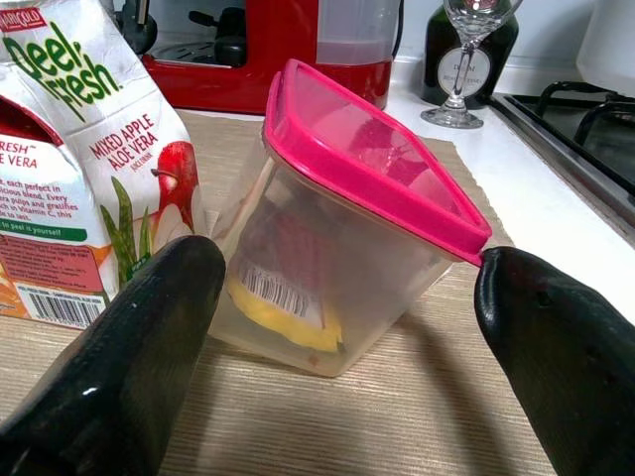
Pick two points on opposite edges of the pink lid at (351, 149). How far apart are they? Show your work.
Real size ≈ 6.4 cm
Edges: (268, 96), (488, 236)
Size in pixels = √((488 - 268)² + (236 - 96)²) = 261 px
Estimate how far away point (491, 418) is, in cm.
11.4
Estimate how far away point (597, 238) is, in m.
0.217
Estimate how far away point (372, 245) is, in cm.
9.4
